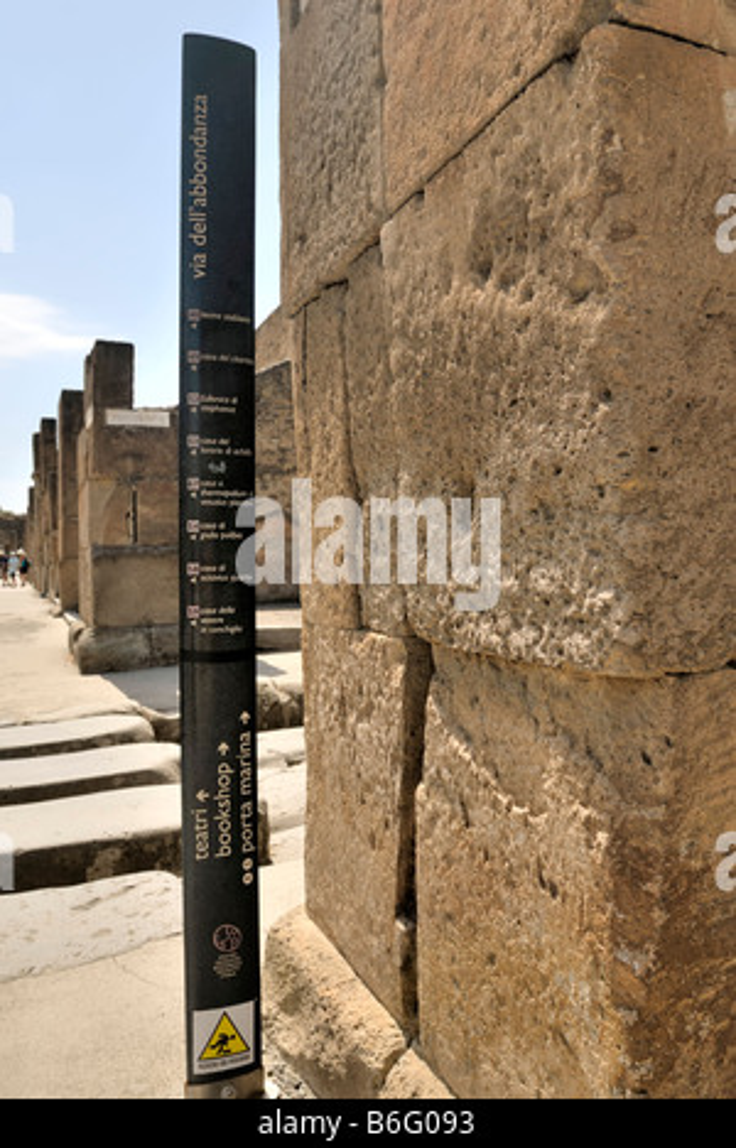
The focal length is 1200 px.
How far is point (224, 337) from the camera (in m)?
1.96
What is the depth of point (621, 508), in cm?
154.2
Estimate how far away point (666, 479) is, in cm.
155.0
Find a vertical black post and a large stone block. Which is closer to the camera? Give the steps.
Vertical black post: pixel (219, 575), depth ≈ 196.3 cm
Large stone block: pixel (364, 805), depth ≈ 220.5 cm
Comparison: 196.3 < 220.5
Answer: vertical black post
